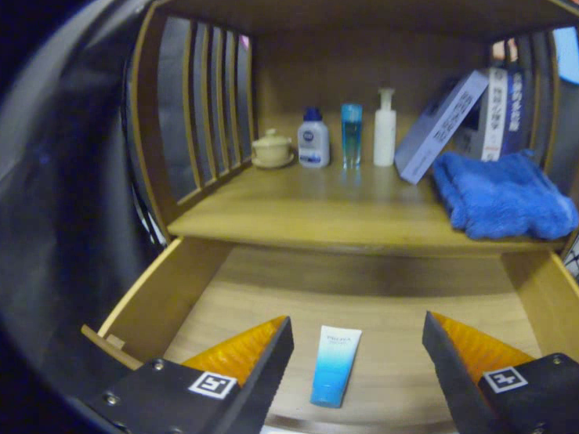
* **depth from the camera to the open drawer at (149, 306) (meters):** 0.265
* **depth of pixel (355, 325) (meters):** 0.284
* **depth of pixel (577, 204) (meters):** 0.152
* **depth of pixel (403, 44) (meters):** 0.383
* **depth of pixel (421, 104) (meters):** 0.447
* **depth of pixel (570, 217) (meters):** 0.154
